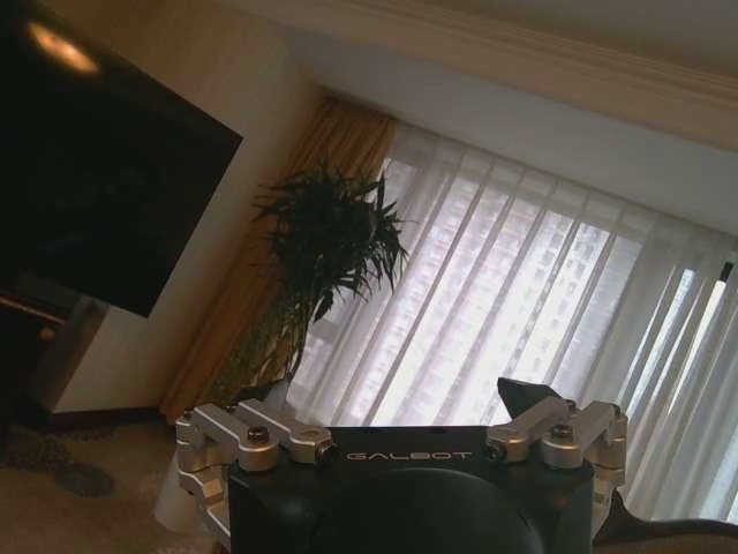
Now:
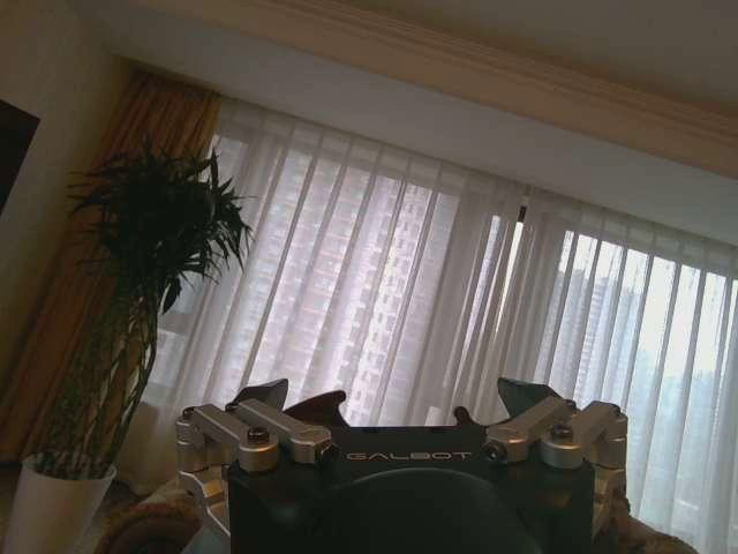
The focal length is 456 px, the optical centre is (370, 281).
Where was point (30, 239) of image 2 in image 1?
[220, 239]
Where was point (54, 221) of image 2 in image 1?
[240, 225]
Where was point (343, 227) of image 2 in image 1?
[501, 258]
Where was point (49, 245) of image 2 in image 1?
[233, 246]
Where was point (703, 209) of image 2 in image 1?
out of view
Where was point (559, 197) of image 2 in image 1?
out of view
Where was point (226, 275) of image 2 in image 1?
[376, 294]
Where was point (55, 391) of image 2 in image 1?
[217, 375]
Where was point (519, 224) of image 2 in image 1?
[720, 283]
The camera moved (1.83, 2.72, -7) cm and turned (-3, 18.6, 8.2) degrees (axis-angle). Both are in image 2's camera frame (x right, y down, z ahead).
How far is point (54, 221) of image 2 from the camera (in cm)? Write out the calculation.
In image 1: (240, 225)
Lens distortion: small
With the camera's turn undone = (240, 225) rotated by (3, -18.6, -8.2) degrees = (45, 223)
Disparity in x = 45 − 54 = -9 px, too small to triangulate
Depth by eye ≈ 237.2 cm
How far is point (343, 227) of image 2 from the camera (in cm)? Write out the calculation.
In image 1: (501, 258)
Lens distortion: small
With the camera's turn undone = (501, 258) rotated by (3, -18.6, -8.2) degrees = (344, 228)
Disparity in x = 344 − 343 = 1 px, too small to triangulate
Depth by eye ≈ 273.1 cm
